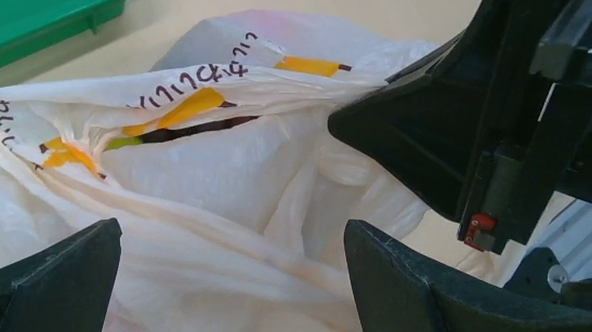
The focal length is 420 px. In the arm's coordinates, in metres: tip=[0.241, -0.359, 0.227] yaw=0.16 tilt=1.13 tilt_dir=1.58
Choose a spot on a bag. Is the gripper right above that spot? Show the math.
Bag: at (268, 257)
Spot straight below the gripper: (210, 237)
Error right in the image ~ 0.026 m
Error up in the image ~ -0.009 m
Image right, in the arm's axes = (cos(yaw), sin(yaw)) = (cos(0.16), sin(0.16)) = (0.987, 0.159)
Image up, in the arm's axes = (-sin(yaw), cos(yaw)) = (-0.159, 0.987)
Move = error right * image right + error up * image up = 0.026 * (0.987, 0.159) + (-0.009) * (-0.159, 0.987) = (0.027, -0.005) m
Goal = tip + move = (0.241, -0.359) + (0.027, -0.005) = (0.268, -0.364) m
Length of the move = sqrt(0.027**2 + (-0.005)**2) = 0.027 m
Lined up (within 0.02 m)? 0.027 >= 0.02, so no
